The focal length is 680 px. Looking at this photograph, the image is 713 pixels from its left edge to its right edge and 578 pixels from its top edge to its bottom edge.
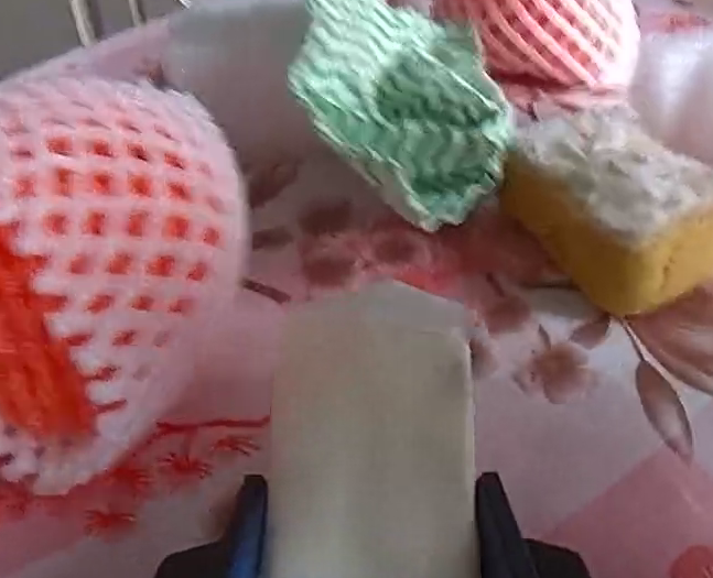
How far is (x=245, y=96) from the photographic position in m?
0.226

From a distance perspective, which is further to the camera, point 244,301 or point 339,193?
point 339,193

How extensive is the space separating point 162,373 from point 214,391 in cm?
3.1

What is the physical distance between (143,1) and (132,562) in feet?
2.487

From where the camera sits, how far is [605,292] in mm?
180

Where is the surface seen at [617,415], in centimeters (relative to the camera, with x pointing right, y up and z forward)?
(6.5, -3.1, 15.9)

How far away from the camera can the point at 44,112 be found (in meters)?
0.131

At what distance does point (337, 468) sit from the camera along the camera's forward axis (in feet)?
0.367

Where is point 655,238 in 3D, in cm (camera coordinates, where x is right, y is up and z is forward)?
(7.8, 1.4, 16.6)

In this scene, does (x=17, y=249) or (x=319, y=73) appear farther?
(x=319, y=73)

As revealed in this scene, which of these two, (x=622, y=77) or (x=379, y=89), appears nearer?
(x=379, y=89)

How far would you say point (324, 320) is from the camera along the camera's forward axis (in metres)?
0.125

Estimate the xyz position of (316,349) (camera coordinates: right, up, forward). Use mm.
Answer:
(-7, -11, 123)

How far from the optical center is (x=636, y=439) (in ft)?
0.504

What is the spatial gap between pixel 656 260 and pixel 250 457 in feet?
0.381

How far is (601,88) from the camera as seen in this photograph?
0.283 meters

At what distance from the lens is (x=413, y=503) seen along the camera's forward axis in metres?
0.107

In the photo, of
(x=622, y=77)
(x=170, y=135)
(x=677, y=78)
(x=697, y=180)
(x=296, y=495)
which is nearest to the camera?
(x=296, y=495)

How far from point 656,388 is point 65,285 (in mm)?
143

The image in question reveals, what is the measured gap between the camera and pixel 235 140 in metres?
0.239

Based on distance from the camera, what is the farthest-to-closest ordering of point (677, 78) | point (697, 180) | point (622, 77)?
point (622, 77) → point (677, 78) → point (697, 180)

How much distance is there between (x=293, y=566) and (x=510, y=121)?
5.99 inches

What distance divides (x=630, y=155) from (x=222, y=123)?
137 mm
